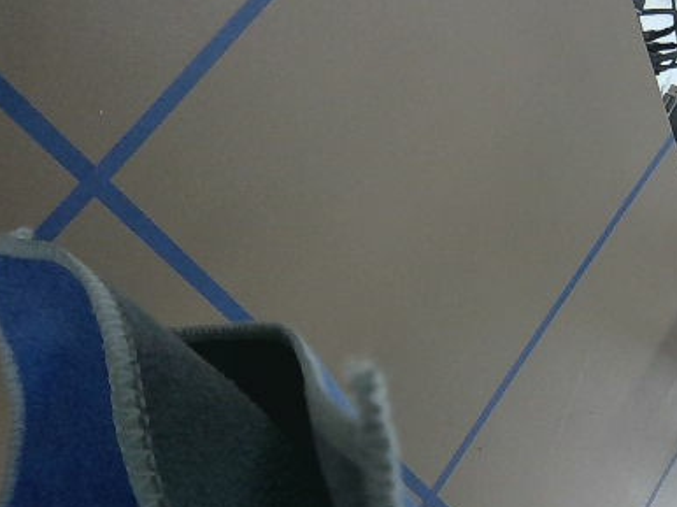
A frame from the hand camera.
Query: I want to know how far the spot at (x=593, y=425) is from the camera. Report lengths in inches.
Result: 31.8 in
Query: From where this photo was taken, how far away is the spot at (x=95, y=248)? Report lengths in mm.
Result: 399 mm
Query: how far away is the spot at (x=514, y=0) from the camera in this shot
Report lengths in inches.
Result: 21.5 in
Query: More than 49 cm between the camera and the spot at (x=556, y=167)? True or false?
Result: true
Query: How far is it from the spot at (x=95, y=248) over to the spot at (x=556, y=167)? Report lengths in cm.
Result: 38.0 cm
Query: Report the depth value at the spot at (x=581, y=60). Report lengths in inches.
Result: 24.3 in
